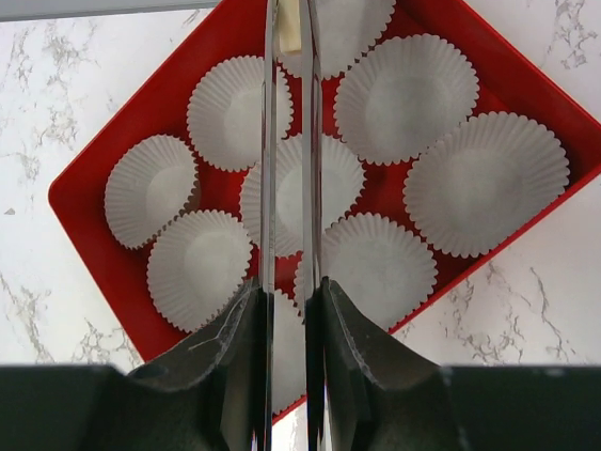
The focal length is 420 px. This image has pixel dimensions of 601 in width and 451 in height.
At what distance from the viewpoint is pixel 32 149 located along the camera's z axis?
0.355 meters

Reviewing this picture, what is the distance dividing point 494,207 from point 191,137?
18.8cm

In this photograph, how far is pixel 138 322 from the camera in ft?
0.812

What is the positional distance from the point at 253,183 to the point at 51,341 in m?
0.223

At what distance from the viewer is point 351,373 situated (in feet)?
0.238

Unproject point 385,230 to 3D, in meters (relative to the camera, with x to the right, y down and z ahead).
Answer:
(0.048, 0.003, 0.235)

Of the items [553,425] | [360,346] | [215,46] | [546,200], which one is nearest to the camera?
[553,425]

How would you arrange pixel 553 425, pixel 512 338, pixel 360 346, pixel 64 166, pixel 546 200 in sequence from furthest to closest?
pixel 64 166
pixel 512 338
pixel 546 200
pixel 360 346
pixel 553 425

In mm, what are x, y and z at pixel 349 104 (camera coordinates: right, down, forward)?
(29, -72, 249)

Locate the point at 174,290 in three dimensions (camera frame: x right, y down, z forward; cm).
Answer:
(-8.3, 4.2, 27.2)

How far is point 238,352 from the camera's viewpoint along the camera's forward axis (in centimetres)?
8.7

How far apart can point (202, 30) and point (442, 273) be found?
197 millimetres

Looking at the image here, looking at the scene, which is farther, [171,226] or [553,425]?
[171,226]

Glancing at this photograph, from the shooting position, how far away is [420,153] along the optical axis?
23.2 cm

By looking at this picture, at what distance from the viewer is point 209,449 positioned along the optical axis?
6.1 centimetres

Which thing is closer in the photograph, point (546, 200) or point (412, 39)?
point (546, 200)

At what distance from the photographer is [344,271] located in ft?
0.806

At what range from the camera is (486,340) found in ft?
0.782

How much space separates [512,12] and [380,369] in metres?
0.260

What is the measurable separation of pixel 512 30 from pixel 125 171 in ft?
0.862

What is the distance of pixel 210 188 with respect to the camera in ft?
0.928

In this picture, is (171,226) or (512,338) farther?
(171,226)

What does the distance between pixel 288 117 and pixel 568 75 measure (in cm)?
16.2
